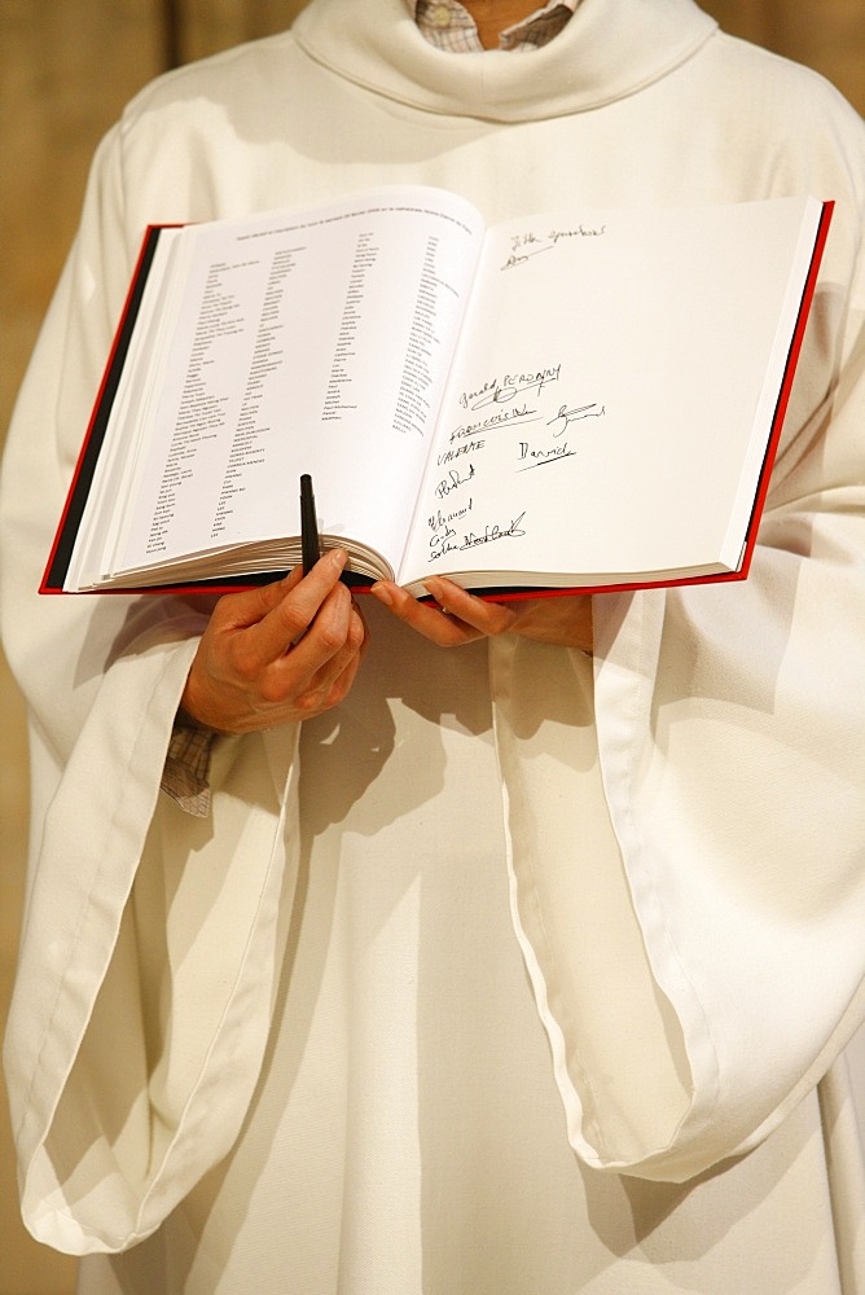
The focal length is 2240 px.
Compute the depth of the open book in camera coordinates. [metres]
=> The depth is 1.36 m.
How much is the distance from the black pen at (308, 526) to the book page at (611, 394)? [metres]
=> That's roughly 0.20 m.
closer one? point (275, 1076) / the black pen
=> The black pen is the nearer one.
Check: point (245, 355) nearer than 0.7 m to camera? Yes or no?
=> no
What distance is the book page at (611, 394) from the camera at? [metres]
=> About 1.30 m from the camera.
